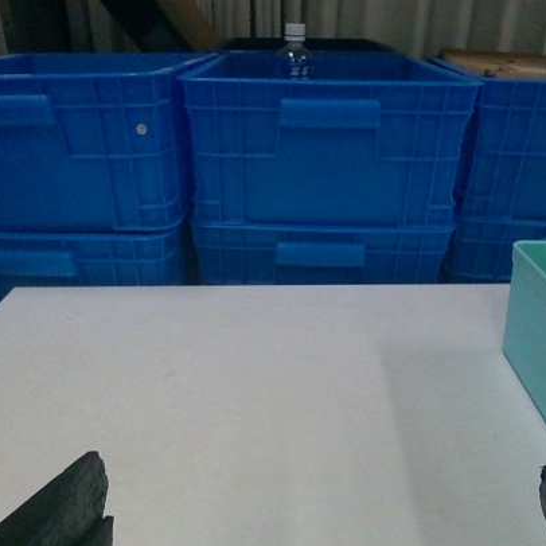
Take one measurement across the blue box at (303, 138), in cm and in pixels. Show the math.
Actual size ≈ 29.2 cm
Opposite edges: (192, 138), (461, 138)
Size in the image = 461 - 192 = 269 px
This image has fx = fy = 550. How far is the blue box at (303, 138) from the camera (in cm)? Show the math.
Distance = focal length · actual size / size in the image = 550 · 29.2 / 269 = 59.7 cm
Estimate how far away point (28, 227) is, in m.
0.600
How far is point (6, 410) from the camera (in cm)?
42.7
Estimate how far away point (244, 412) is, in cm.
42.8
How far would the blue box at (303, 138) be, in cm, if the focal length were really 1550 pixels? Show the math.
Distance = focal length · actual size / size in the image = 1550 · 29.2 / 269 = 168.3 cm
